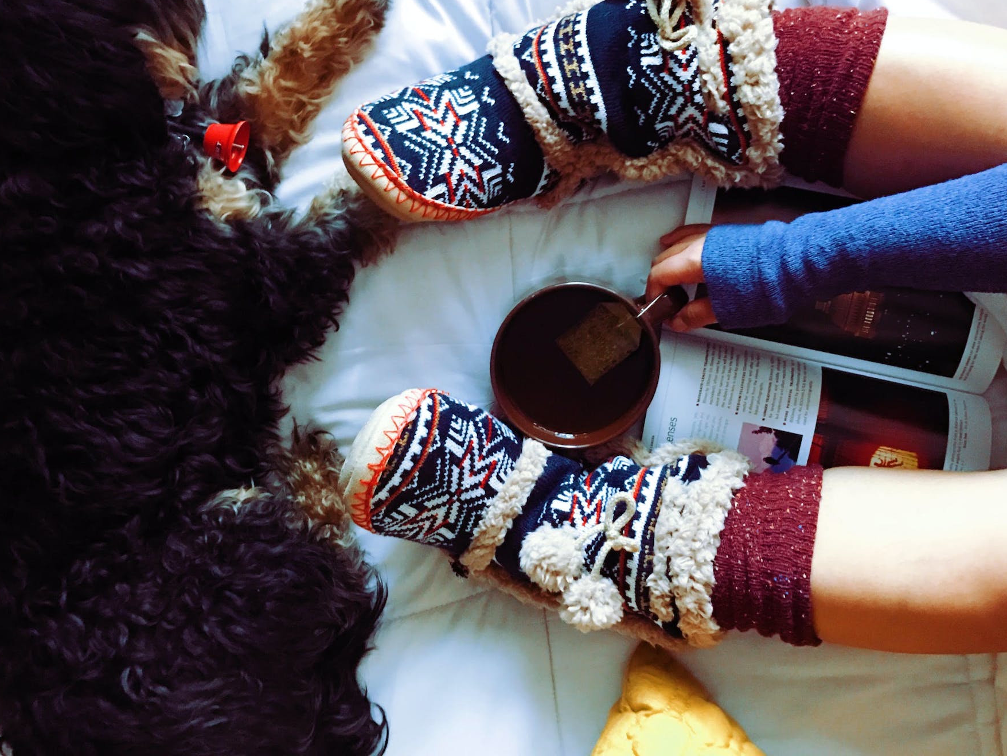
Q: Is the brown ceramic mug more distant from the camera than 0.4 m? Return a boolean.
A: true
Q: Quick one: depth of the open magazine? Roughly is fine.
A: 0.75 m
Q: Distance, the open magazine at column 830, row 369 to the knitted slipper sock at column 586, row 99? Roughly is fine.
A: 0.24 m
